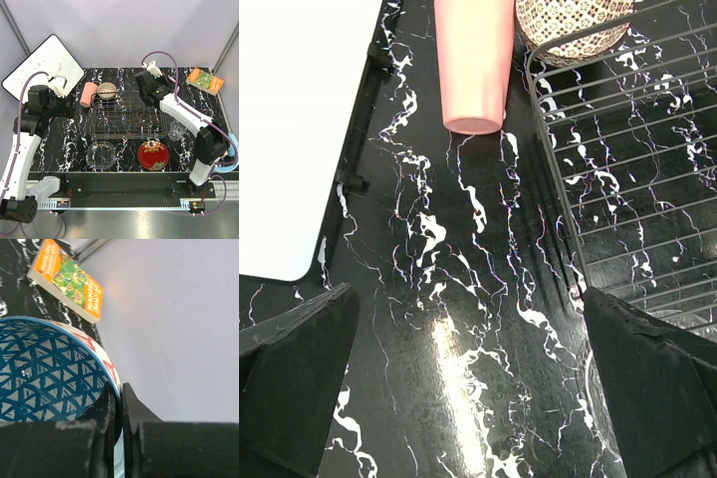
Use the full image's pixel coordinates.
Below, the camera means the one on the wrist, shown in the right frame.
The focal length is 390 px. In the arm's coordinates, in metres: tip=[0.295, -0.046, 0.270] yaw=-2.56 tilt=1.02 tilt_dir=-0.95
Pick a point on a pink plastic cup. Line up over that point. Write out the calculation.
Pink plastic cup: pixel (476, 60)
Where the gripper would land: (492, 298)
Error right in the picture ≈ -0.014 m
Error up in the picture ≈ 0.223 m
Picture right, in the arm's axes = (cos(yaw), sin(yaw)) = (cos(-2.56), sin(-2.56)) = (-0.836, -0.549)
Picture up, in the arm's axes = (-sin(yaw), cos(yaw)) = (0.549, -0.836)
Move = error right × picture right + error up × picture up = -0.014 × (-0.836, -0.549) + 0.223 × (0.549, -0.836) = (0.134, -0.179) m
Target = tip + move = (0.295, -0.046) + (0.134, -0.179) = (0.429, -0.225) m
Length of the move = √(0.134² + (-0.179)²) = 0.224 m
Lined up to begin with (within 0.02 m)? 0.224 ≥ 0.02, so no
